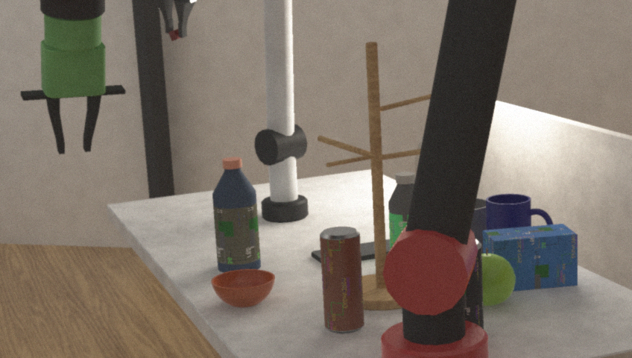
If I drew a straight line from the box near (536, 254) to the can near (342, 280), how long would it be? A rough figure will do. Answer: 31 centimetres.
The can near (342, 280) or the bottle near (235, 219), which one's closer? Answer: The can.
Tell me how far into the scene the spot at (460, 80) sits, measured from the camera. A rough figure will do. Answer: 130 centimetres.
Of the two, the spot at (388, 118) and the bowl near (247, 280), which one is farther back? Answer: The spot at (388, 118).
